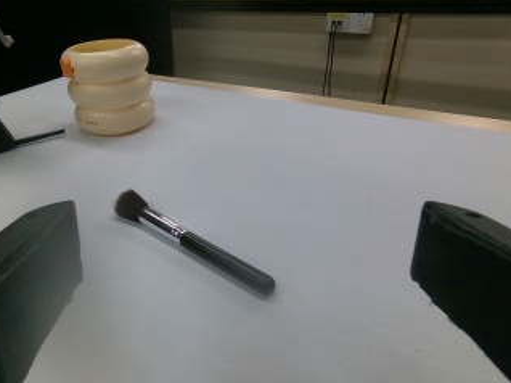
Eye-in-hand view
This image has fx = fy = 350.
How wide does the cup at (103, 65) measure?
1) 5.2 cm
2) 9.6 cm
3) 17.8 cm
2
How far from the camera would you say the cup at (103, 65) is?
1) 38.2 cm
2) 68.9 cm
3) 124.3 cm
1
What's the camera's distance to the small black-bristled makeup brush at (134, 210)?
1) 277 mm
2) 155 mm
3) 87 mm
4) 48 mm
1
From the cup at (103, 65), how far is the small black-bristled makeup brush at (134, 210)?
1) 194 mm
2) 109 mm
1
